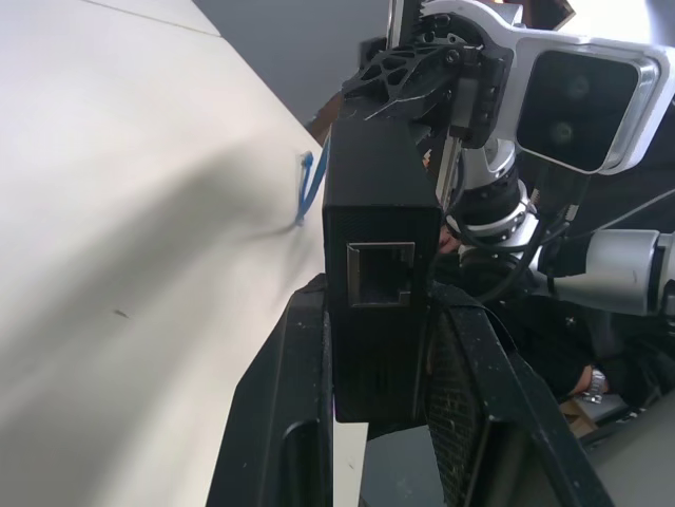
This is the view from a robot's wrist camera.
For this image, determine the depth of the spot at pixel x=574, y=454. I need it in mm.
57mm

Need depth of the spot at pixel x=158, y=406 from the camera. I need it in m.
0.182m

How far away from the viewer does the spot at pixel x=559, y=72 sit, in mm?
149mm

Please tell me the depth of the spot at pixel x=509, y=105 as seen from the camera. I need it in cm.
16.3cm

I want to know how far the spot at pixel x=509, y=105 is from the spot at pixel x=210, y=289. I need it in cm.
19.0cm

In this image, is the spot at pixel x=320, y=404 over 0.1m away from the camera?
no

